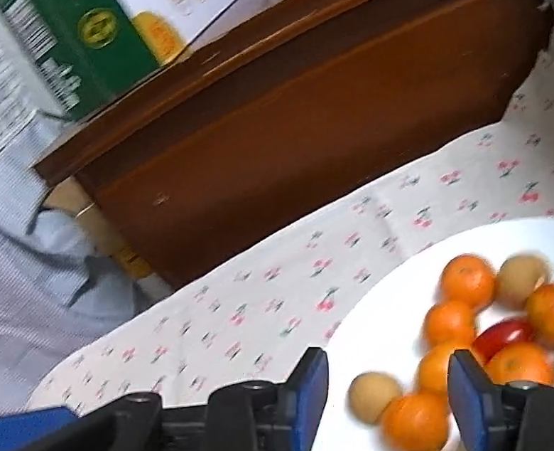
Q: What's the depth to the surface at (378, 444)?
[A] 9.6 inches [B] 18.7 inches
A: A
Q: How far is the surface at (15, 363) from the surface at (457, 267)?
[A] 26.3 inches [B] 39.1 inches
A: A
Q: Tell me how far into the scene the surface at (15, 363) sits, measured from the camera.
[A] 27.3 inches [B] 55.6 inches [C] 38.9 inches
A: A
Q: depth from camera for the surface at (43, 304)
[A] 57.8 inches [B] 26.4 inches
A: B
Q: Guess how far the surface at (457, 267) is from the lens.
[A] 10.6 inches [B] 1.9 inches [C] 3.3 inches [D] 5.9 inches
A: A
Q: the camera and the surface at (47, 228) more than 58 inches apart?
[A] No [B] Yes
A: A
Q: the depth at the surface at (96, 336)?
[A] 73.8 inches [B] 45.4 inches [C] 28.0 inches [D] 119.9 inches
A: C
Q: What distance separates the surface at (516, 230) from the camera?
[A] 21.3 inches [B] 40.7 inches [C] 11.2 inches
A: C
